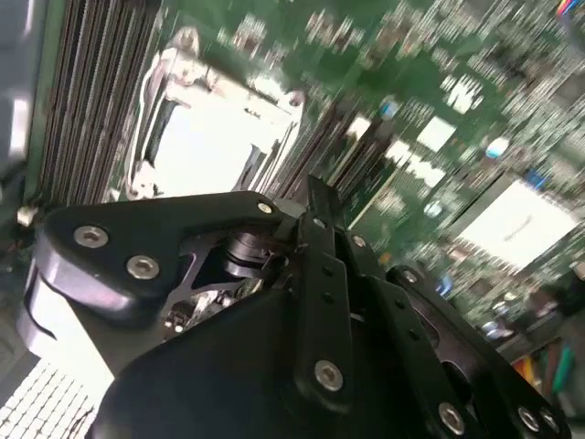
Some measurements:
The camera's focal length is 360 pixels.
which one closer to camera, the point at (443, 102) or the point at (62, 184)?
The point at (443, 102)

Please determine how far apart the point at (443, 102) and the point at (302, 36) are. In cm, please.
Approx. 7.2 cm

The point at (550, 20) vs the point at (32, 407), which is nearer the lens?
The point at (550, 20)

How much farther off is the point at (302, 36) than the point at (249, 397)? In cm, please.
Approx. 9.7 cm

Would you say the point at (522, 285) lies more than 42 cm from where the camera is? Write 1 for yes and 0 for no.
0

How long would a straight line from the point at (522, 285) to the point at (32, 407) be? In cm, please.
Approx. 49.8 cm

